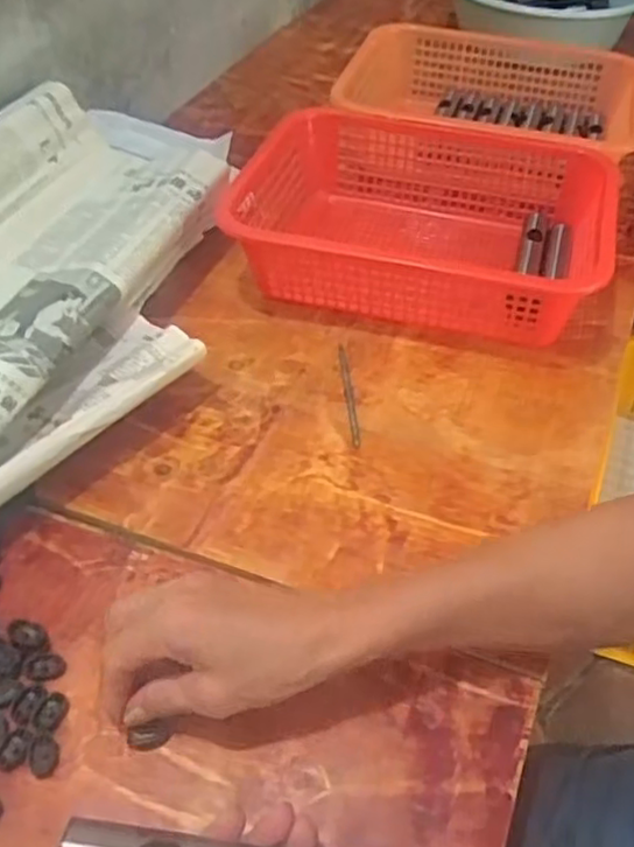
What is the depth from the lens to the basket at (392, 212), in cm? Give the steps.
Opposite edges: (222, 195), (615, 254)
True size parallel to the image plane ~ 37.6 cm
Size in pixels = sqrt((615 - 222)**2 + (254 - 195)**2) = 397 px
Focal length ~ 740 px
Distance from the camera = focal length * true size / size in pixels = 740 * 37.6 / 397 = 70.1 cm
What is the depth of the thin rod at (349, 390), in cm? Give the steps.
Opposite edges: (341, 344), (358, 448)
True size parallel to the image plane ~ 8.6 cm
Size in pixels = sqrt((358 - 341)**2 + (448 - 344)**2) = 105 px
Distance from the camera = focal length * true size / size in pixels = 740 * 8.6 / 105 = 60.6 cm
